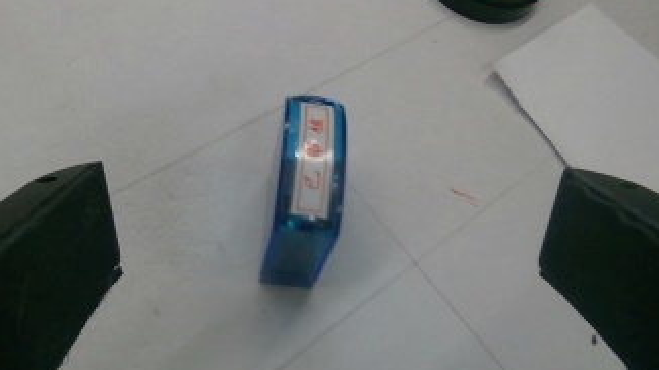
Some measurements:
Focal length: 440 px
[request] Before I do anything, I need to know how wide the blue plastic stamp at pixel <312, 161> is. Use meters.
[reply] 0.018 meters
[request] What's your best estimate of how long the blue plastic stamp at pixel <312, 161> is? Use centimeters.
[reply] 6.6 centimeters
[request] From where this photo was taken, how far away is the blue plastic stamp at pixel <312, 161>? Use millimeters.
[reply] 126 millimeters
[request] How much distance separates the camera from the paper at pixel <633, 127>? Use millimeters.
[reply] 224 millimeters
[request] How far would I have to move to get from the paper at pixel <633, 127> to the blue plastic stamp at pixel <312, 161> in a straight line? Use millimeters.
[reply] 197 millimeters
